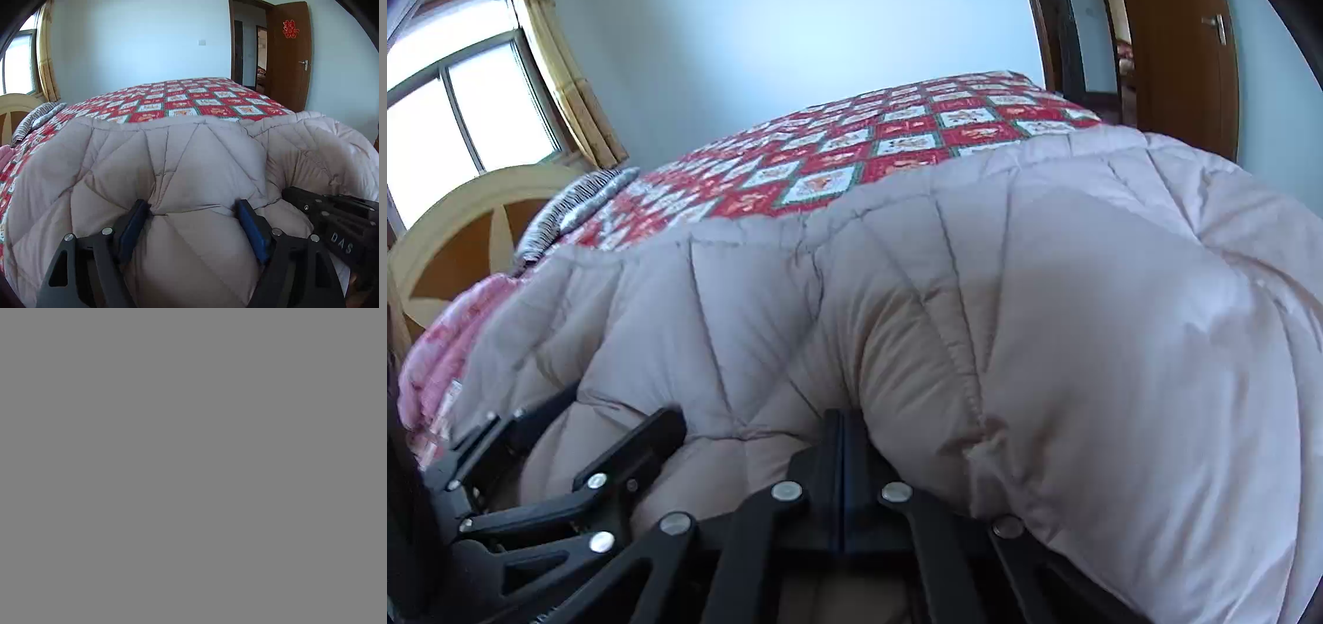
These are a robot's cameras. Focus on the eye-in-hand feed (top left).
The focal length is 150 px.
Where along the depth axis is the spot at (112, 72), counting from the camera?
~145.4cm.
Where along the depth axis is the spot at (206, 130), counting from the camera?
~13.4cm.
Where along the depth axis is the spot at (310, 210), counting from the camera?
~8.6cm.
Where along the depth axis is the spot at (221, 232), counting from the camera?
~8.1cm.
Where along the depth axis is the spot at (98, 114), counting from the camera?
~46.3cm.
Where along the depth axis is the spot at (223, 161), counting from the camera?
~11.7cm.
